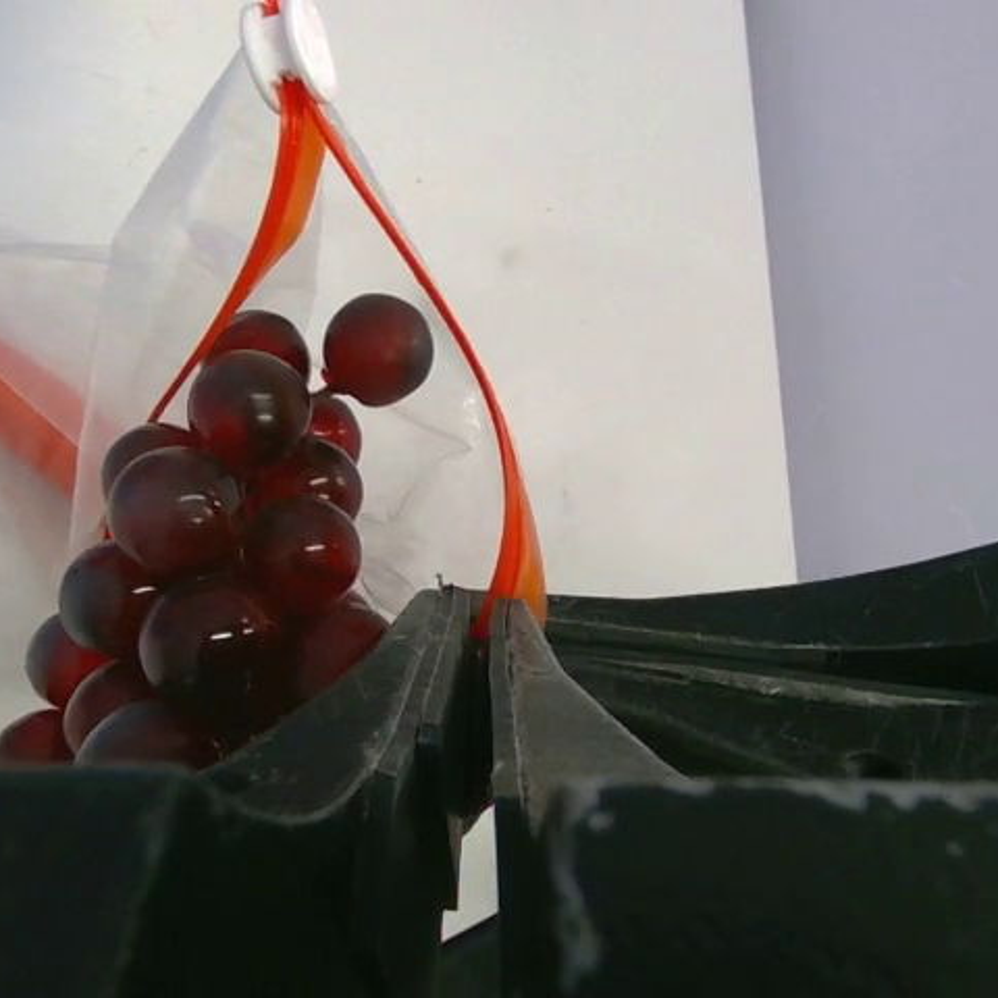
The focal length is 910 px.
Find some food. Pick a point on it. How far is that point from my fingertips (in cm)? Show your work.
Where the fingertips would meet: at (480, 609), depth: about 14.9 cm
Food: at (213, 622), depth: about 13.7 cm
Forward = object depth - fingertip depth = 13.7 - 14.9 = -1.2 cm
Right of the fingertips: about -4.0 cm
Down from the fingertips: about 0.1 cm
Total distance = sqrt(forward^2 + right^2 + down^2) = sqrt((-1.2)^2 + (-4.0)^2 + 0.1^2) = 4.2 cm
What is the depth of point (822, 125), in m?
0.746
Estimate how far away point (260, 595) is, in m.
0.144
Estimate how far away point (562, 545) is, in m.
0.525
